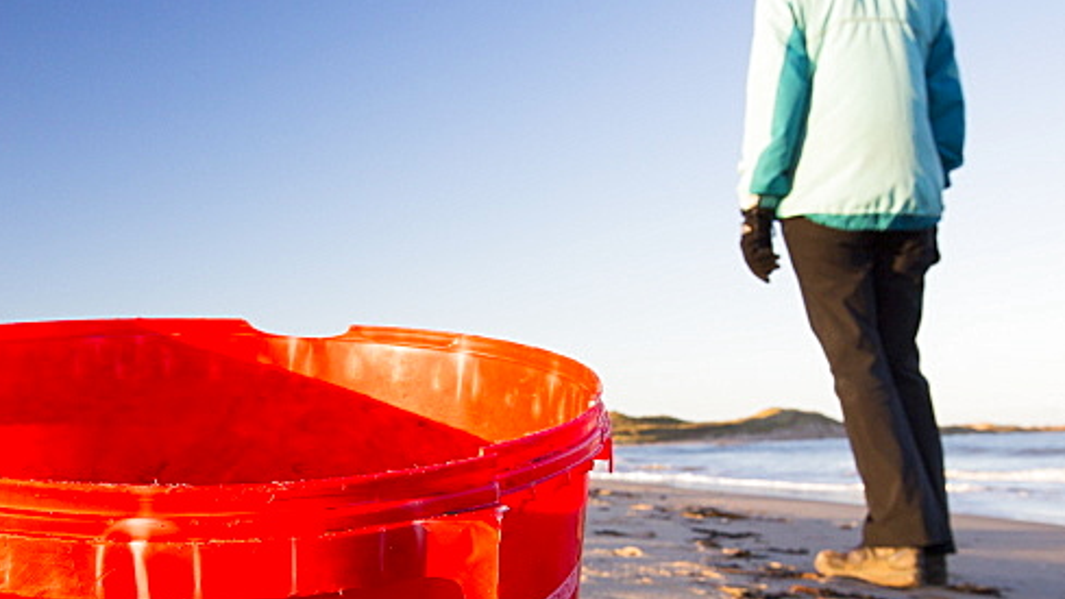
1. Check the length of the brown boot at 887,567.
0.30 m
2. how far away is the person standing on beach at 861,188 from the brown boot at 887,567
0.83 m
